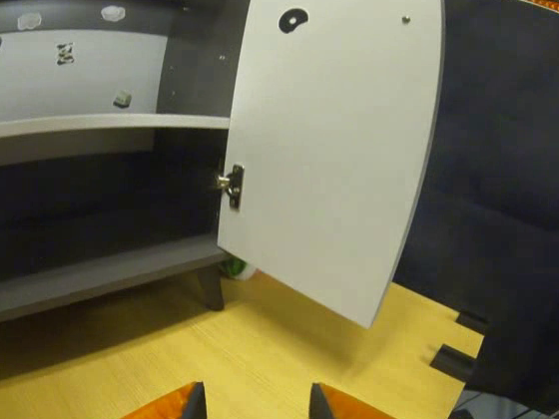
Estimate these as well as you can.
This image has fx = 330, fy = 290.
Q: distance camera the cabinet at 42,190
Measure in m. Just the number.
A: 0.410
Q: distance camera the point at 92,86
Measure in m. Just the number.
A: 0.456
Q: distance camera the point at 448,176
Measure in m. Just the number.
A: 0.962
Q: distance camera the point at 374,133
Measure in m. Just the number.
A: 0.254
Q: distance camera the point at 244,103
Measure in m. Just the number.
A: 0.352
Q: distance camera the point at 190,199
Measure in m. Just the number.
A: 0.466
